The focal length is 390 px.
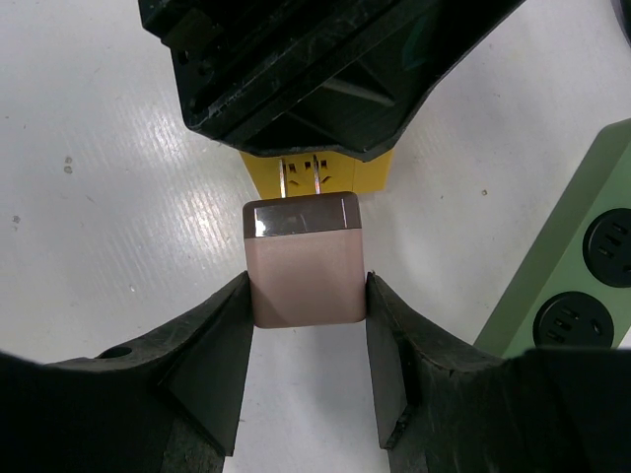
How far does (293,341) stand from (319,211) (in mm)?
102

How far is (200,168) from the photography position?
0.207 meters

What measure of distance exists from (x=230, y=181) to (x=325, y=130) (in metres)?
0.109

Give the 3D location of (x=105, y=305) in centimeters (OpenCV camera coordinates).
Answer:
(-11.8, 3.9, 20.8)

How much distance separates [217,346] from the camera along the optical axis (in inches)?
3.79

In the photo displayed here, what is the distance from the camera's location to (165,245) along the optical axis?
20.7 centimetres

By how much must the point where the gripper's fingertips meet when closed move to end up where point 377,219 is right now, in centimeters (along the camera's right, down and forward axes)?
(3.4, -2.7, 5.7)

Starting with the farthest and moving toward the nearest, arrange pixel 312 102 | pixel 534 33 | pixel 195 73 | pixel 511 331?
pixel 534 33, pixel 511 331, pixel 312 102, pixel 195 73

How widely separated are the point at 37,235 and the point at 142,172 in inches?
2.62

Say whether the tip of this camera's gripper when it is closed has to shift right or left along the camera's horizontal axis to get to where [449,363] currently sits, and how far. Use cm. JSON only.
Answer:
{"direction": "right", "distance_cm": 2.7}

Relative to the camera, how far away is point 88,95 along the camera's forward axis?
0.207 m

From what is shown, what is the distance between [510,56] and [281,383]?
8.42 inches

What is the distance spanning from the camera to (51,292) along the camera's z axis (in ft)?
0.682

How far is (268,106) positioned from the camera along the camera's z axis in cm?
6.9

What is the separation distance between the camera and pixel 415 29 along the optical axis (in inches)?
3.25

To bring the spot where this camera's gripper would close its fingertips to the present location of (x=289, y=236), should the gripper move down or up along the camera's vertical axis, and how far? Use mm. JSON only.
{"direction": "up", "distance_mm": 18}

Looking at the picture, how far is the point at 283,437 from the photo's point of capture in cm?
20.8

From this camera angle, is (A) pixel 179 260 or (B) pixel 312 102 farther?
(A) pixel 179 260

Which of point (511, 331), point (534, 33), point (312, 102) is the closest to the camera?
point (312, 102)

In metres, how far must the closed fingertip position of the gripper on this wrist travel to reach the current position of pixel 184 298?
0.092

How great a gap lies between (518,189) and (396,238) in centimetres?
7.0

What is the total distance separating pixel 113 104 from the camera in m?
0.207

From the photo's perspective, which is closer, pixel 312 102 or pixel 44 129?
pixel 312 102

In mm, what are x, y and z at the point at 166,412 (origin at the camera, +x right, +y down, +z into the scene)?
(-27, 31, 67)

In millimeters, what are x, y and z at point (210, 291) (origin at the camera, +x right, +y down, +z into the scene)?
(-60, 30, 208)

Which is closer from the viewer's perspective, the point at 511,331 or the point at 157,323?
the point at 511,331

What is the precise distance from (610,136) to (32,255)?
1.015ft
